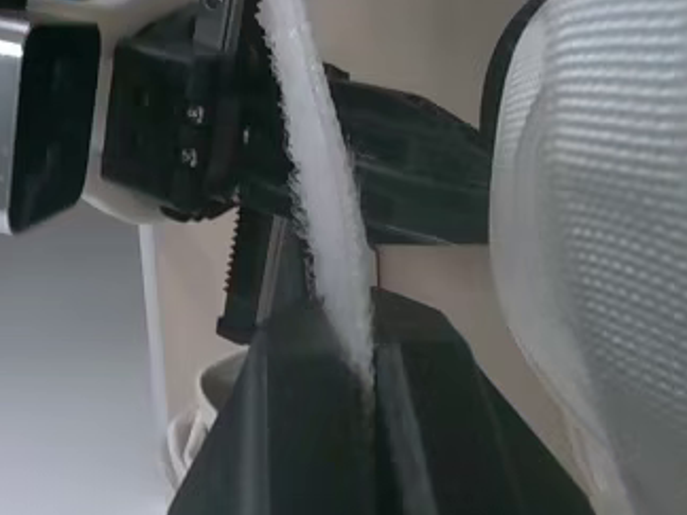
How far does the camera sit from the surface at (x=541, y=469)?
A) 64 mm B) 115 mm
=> A
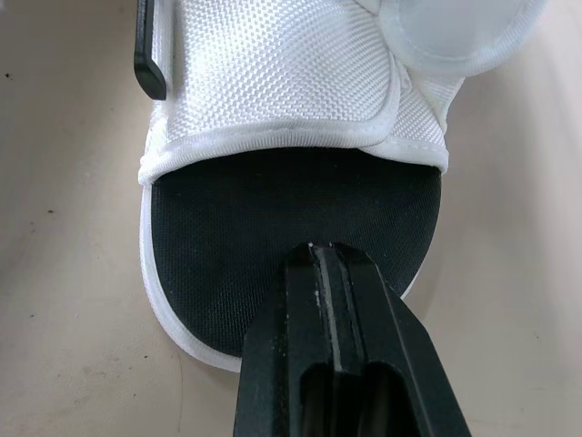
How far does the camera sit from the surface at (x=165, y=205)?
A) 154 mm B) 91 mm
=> B
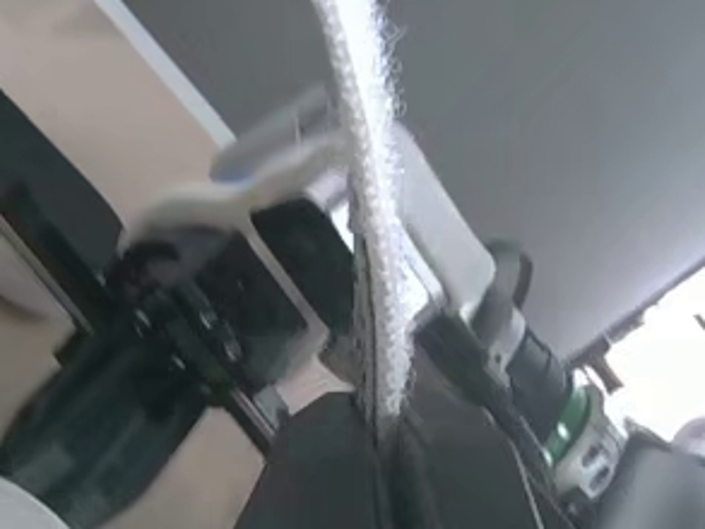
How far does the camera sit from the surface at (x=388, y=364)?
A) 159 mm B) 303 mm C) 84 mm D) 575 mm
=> C
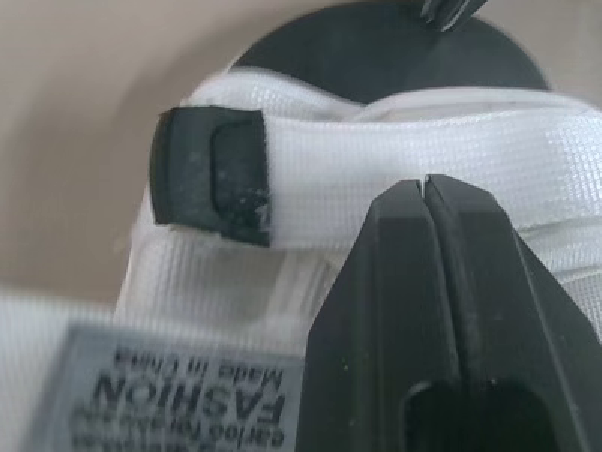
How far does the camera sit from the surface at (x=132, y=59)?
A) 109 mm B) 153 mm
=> B
